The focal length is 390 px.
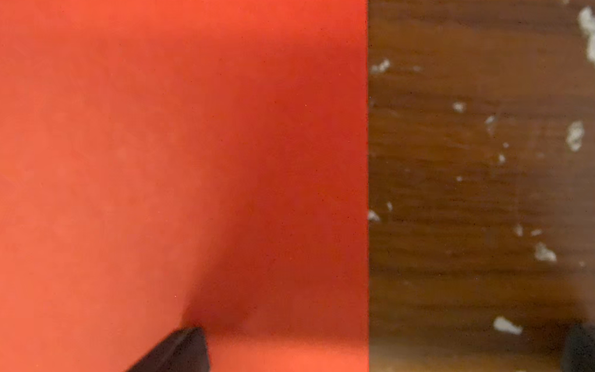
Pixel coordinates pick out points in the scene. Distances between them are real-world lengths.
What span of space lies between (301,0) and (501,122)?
0.049m

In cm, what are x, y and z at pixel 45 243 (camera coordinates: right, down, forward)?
(-5.8, 1.1, 10.8)

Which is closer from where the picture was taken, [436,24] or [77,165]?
[436,24]

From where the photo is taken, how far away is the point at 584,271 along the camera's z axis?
0.087 metres

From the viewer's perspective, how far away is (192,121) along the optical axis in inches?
3.51

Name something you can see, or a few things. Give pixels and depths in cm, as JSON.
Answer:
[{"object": "red paper", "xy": [63, 20], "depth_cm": 8.5}]

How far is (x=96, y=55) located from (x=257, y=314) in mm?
67

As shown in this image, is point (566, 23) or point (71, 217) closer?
point (566, 23)

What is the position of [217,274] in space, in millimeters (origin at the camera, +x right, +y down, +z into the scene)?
(-18, 19, 104)

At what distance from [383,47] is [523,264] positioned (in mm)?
59

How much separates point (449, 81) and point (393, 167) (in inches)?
0.84

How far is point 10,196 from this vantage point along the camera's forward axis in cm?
10.4

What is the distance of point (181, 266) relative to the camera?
10.5cm

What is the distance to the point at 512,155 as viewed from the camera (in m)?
0.080

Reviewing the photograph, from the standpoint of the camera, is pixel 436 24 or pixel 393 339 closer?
pixel 436 24

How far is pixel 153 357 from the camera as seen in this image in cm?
9.0

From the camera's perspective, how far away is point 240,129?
0.290 ft

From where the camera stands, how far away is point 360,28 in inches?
2.97
